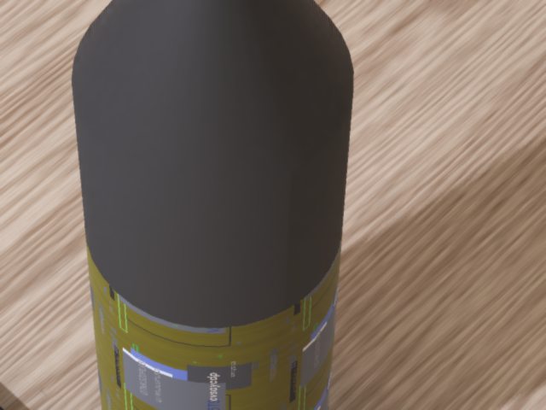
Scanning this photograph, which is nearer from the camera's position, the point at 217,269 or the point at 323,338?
the point at 217,269

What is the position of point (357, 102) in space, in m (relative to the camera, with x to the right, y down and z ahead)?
(0.038, -0.046, 0.955)

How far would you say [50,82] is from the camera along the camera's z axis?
95.8cm

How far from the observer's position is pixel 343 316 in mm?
889

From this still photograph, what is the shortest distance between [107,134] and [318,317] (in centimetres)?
12.5

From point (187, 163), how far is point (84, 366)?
255 mm

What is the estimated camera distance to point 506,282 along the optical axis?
0.90 m

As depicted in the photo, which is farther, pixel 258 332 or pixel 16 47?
pixel 16 47

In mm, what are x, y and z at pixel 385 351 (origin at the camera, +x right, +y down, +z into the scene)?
(46, 60, 880)

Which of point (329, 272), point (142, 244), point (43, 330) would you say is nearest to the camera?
point (142, 244)

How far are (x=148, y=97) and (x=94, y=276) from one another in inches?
4.38

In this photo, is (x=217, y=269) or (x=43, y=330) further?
(x=43, y=330)

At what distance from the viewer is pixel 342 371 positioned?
87.4cm

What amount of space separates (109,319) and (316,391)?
0.292 ft

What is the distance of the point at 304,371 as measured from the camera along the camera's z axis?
0.75 meters

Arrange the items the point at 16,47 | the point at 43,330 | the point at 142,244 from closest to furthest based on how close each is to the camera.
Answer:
the point at 142,244 → the point at 43,330 → the point at 16,47

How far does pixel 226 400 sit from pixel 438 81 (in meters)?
0.27

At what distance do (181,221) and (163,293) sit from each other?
4.4cm

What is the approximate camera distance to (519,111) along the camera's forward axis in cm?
95.4

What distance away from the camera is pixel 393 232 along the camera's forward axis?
0.91 m

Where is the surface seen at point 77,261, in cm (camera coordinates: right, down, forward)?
(-8.3, 2.4, 90.2)

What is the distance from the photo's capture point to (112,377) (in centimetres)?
76.4

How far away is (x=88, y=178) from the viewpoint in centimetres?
67.5
